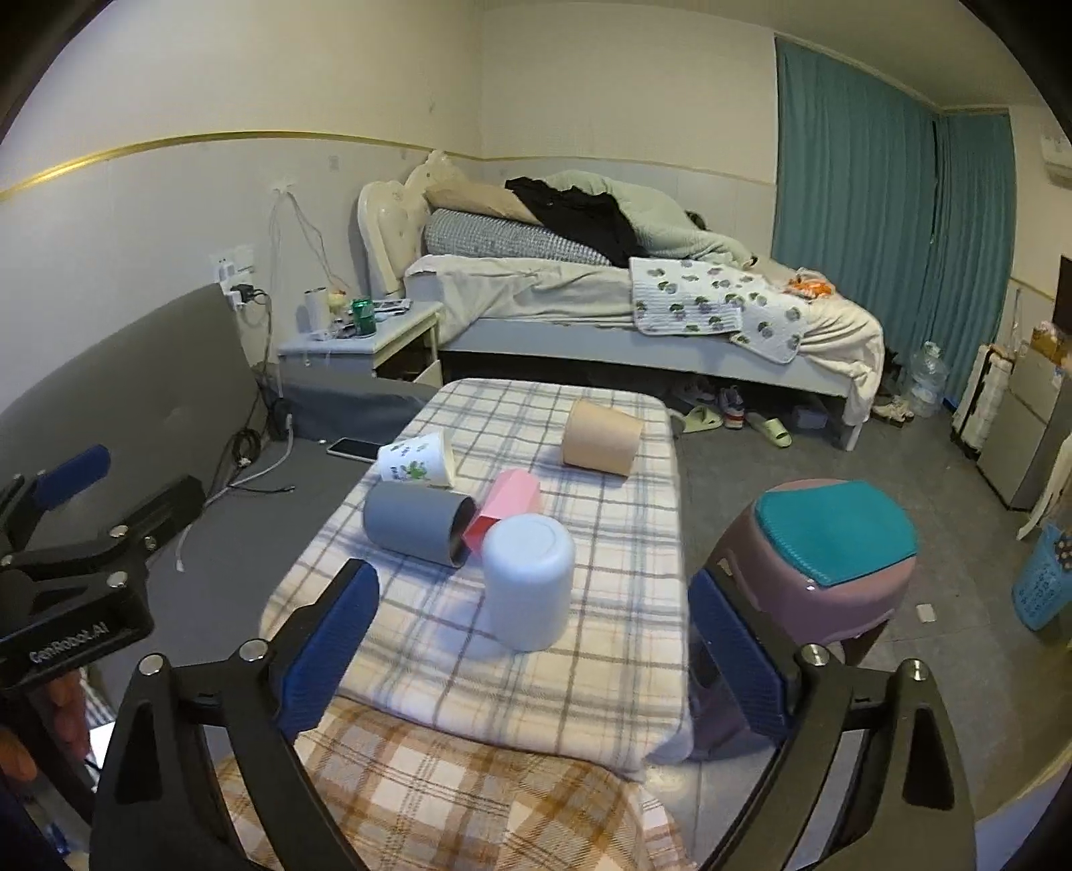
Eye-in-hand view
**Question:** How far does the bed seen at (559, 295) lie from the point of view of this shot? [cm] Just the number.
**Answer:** 143.1

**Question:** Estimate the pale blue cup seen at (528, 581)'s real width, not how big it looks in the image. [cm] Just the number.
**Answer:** 6.2

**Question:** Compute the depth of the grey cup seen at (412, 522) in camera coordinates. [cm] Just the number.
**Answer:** 36.6

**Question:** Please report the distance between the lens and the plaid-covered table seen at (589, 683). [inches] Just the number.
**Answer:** 11.4

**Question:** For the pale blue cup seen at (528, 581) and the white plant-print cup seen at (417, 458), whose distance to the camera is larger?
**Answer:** white plant-print cup

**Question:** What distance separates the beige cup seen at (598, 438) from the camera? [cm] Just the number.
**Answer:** 48.3

